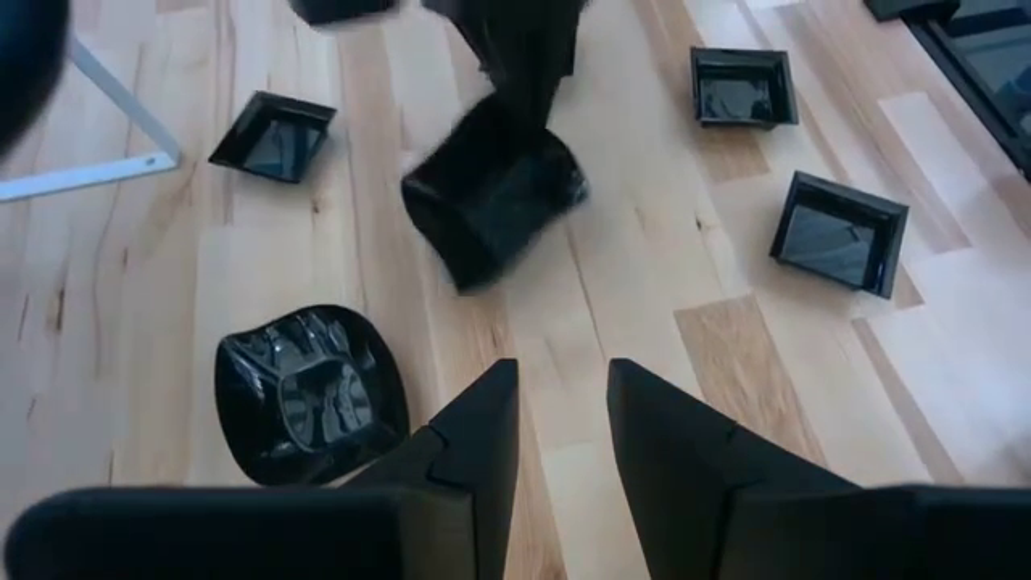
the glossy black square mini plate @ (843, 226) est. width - 0.062 m
